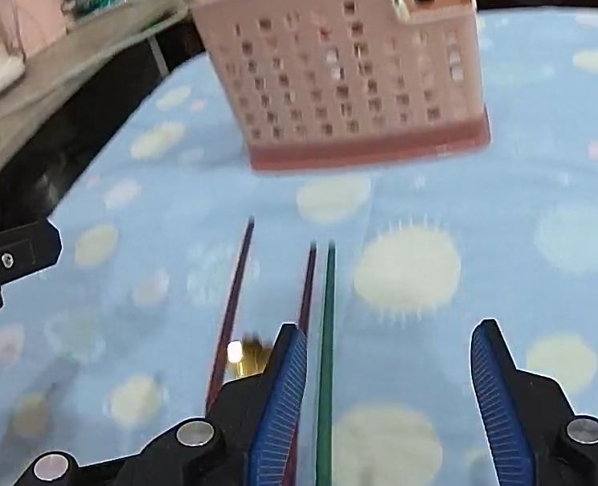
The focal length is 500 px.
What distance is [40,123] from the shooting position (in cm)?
50.4

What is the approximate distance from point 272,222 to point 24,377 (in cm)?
21.9

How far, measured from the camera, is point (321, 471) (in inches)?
8.47

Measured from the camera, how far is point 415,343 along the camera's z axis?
0.25 m

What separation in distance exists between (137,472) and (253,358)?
0.19m

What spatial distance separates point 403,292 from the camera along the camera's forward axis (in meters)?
0.27

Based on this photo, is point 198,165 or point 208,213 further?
point 198,165

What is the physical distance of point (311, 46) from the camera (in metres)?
0.30

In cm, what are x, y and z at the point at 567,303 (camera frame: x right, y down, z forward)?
(13.6, 3.3, 22.8)

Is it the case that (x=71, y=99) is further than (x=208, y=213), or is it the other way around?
(x=71, y=99)

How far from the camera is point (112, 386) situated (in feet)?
0.94

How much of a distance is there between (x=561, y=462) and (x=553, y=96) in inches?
14.15

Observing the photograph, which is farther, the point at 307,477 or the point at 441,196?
the point at 441,196

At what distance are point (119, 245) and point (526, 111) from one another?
338 millimetres

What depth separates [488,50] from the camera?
430 mm

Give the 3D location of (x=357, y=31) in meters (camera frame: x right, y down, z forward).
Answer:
(0.033, -0.131, 0.288)

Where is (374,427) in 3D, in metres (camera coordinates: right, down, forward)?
(0.033, 0.088, 0.223)

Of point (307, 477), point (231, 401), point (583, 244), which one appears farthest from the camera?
point (583, 244)

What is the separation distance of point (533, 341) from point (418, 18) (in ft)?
0.65

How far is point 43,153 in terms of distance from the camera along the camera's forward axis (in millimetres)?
675

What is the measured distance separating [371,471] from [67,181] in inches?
25.29

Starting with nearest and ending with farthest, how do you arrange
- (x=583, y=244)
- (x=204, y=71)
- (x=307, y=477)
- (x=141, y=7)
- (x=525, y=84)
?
(x=307, y=477), (x=583, y=244), (x=525, y=84), (x=204, y=71), (x=141, y=7)

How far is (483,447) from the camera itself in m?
0.20
